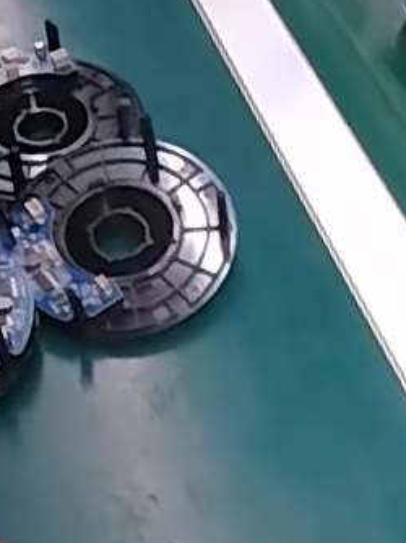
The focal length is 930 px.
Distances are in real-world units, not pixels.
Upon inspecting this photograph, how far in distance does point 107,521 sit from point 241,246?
0.14 metres

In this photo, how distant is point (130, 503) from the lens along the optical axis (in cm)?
35.8

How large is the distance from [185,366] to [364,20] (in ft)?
0.97

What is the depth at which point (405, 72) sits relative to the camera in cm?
54.2

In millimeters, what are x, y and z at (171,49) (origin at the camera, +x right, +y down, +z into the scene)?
(-18, -123, 528)

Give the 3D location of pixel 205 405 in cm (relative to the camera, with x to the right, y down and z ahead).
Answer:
(0.1, 5.6, 38.7)

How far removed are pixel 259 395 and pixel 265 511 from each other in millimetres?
53

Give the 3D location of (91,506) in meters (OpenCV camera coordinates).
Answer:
(-0.043, 0.092, 0.358)

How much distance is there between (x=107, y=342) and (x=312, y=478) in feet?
0.35

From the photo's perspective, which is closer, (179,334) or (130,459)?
(130,459)

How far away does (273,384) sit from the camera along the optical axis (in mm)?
393

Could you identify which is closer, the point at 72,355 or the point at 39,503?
the point at 39,503

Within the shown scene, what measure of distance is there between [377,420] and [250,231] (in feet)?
0.35

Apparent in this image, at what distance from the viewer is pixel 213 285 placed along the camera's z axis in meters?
0.41

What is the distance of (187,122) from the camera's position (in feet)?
1.68

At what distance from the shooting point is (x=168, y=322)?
1.320ft

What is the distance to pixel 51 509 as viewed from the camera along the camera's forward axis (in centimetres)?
36.0

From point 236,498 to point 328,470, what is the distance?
3.8cm

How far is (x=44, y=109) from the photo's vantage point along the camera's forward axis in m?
0.48

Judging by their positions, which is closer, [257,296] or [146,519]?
[146,519]

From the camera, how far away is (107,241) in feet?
1.40
